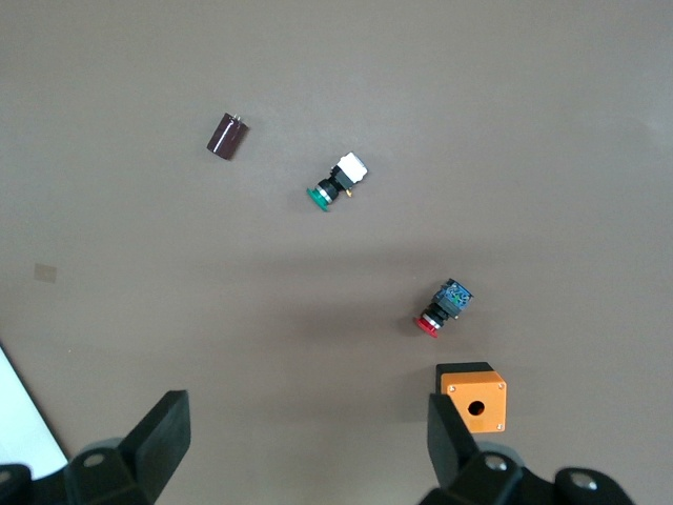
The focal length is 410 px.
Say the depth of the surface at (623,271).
Maybe 56.3 centimetres.
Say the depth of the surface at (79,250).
Maybe 55.4 centimetres.
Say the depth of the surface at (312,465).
Maybe 60.8 centimetres.
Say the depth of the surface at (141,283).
Maybe 56.2 centimetres.
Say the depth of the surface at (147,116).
Maybe 52.6 centimetres.
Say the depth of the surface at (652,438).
Maybe 60.4 centimetres.
